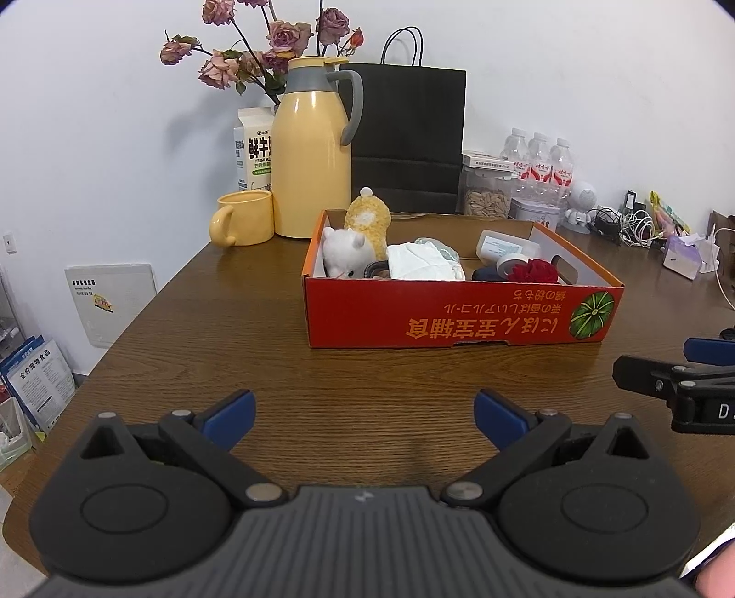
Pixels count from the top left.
(1) Looking at this photo, what's the depth of the point at (x=655, y=236)?
[a] 116 cm [b] 69 cm
Solution: b
(2) Say the depth of the point at (x=194, y=295).
[a] 59 cm [b] 39 cm [c] 18 cm [d] 26 cm
Solution: b
(3) Tell me the distance between the camera and the point at (x=151, y=392).
[a] 25 cm [b] 14 cm [c] 8 cm [d] 4 cm
Solution: a
(4) Taking depth into account, what's the distance between the point at (x=194, y=295) and the point at (x=563, y=469)?
[a] 42 cm [b] 64 cm
Solution: a
(5) Depth-wise, which is further back, the point at (x=356, y=343) or the point at (x=513, y=196)?
[a] the point at (x=356, y=343) [b] the point at (x=513, y=196)
Solution: b
(6) How far apart are the point at (x=513, y=196) and the point at (x=429, y=438) in real space, point to point?
[a] 142 cm [b] 97 cm [c] 67 cm
Solution: c
